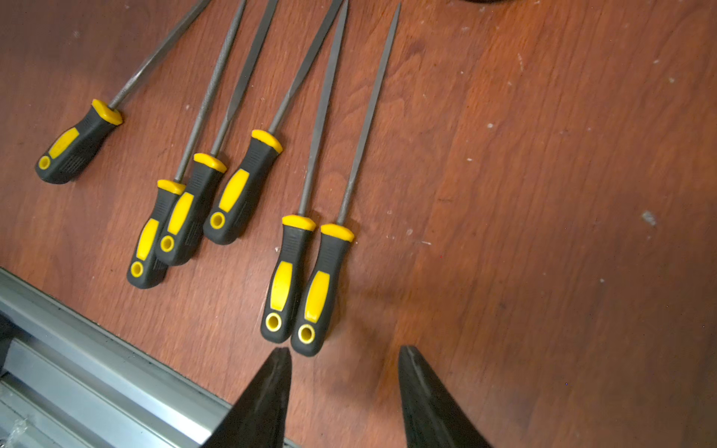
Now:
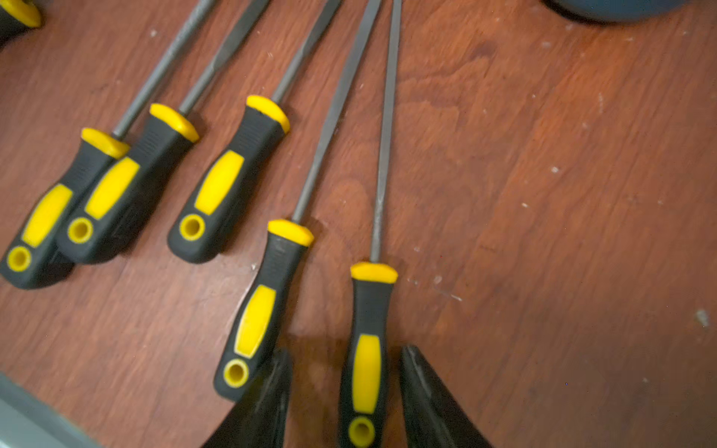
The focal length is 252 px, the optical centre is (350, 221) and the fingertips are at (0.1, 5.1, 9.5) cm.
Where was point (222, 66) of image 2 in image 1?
[232, 116]
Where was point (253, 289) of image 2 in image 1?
[278, 265]
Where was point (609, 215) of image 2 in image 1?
[544, 150]
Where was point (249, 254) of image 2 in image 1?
[272, 241]
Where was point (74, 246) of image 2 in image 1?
[165, 254]
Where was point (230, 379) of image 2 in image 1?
[270, 326]
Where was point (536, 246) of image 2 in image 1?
[485, 189]
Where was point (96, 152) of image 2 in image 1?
[167, 193]
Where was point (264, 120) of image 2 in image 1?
[263, 146]
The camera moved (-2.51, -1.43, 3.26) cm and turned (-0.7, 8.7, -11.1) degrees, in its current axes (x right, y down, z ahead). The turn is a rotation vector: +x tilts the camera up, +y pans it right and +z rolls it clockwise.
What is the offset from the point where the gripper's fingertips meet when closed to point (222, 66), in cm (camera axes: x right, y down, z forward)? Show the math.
Same point in image 1: (232, 116)
Lens distortion: small, but non-square pixels can throw off triangulation
Estimated depth ≈ 10.3 cm
Right of the camera ≈ -5.3 cm
Down from the camera ≈ -6.0 cm
Offset = (right, down, depth) − fingertips = (-5.3, -6.0, 10.3) − (0.1, 5.1, 9.5) = (-5.4, -11.1, 0.8) cm
Between the fingers? no
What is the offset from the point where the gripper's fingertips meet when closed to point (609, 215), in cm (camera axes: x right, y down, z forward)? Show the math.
Same point in image 1: (544, 150)
Lens distortion: small
Without the rotation = (544, 150) rotated by (0.7, -8.7, 11.1) degrees = (499, 185)
Disparity in x = 499 − 609 = -110 px
Pixels from centre = 499 − 350 = 149 px
Depth = (focal length × move right − pixels from centre × move ahead) / disparity = (252 × (-2.51) − 149 × 3.26) / (-110) = (-632.52 − 485.74) / (-110) = -1118.26 / (-110) = 10.2 cm
Right of the camera = (x − centre x) × depth / focal length = (609 − 350) × 10.2 / 252 = 10.5 cm
Down from the camera = (y − centre y) × depth / focal length = (215 − 221) × 10.2 / 252 = -0.2 cm
Offset = (right, down, depth) − fingertips = (10.5, -0.2, 10.2) − (0.1, 5.1, 9.5) = (10.4, -5.3, 0.7) cm
Between the fingers? no
